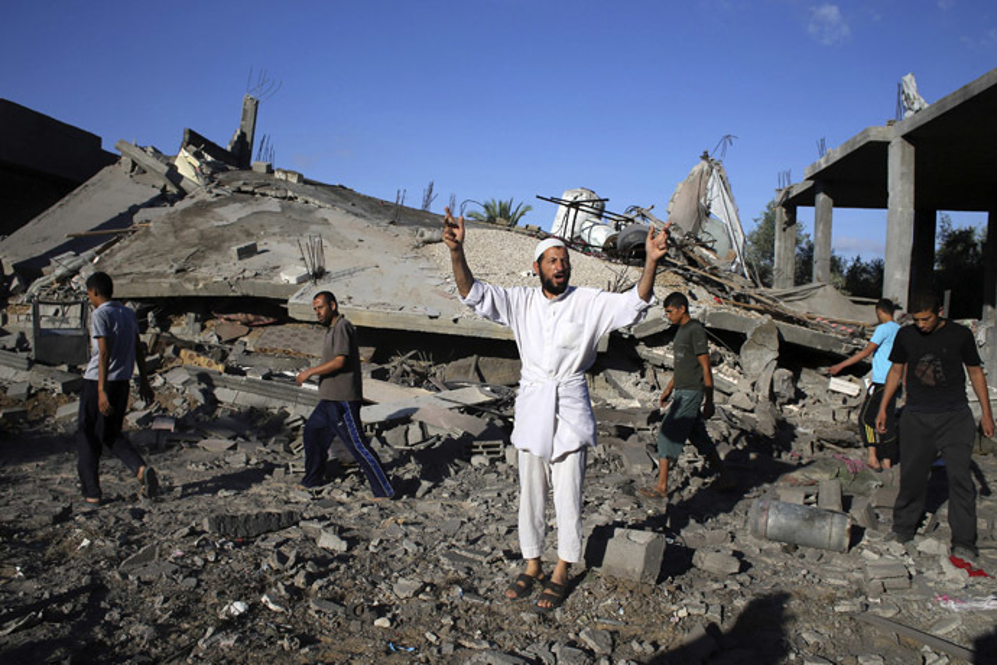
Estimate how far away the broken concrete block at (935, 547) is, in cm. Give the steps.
Endpoints: (916, 545), (949, 553)
True size ~ 23.1 cm
Size in the image = sqrt((949 - 916)**2 + (553 - 545)**2) = 34 px
Focal length ~ 660 px
Depth = focal length * true size / size in the image = 660 * 23.1 / 34 = 448.4 cm
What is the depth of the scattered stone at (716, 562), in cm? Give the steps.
Endpoints: (692, 558), (740, 567)
True size ~ 30.2 cm
Size in the image = sqrt((740 - 692)**2 + (567 - 558)**2) = 49 px
Depth = focal length * true size / size in the image = 660 * 30.2 / 49 = 406.8 cm
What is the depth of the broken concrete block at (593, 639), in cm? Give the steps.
Endpoints: (578, 637), (612, 637)
True size ~ 15.8 cm
Size in the image = 612 - 578 = 34 px
Depth = focal length * true size / size in the image = 660 * 15.8 / 34 = 306.7 cm
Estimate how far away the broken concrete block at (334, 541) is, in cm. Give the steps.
Endpoints: (317, 537), (348, 547)
True size ~ 20.6 cm
Size in the image = sqrt((348 - 317)**2 + (547 - 537)**2) = 33 px
Depth = focal length * true size / size in the image = 660 * 20.6 / 33 = 412.0 cm
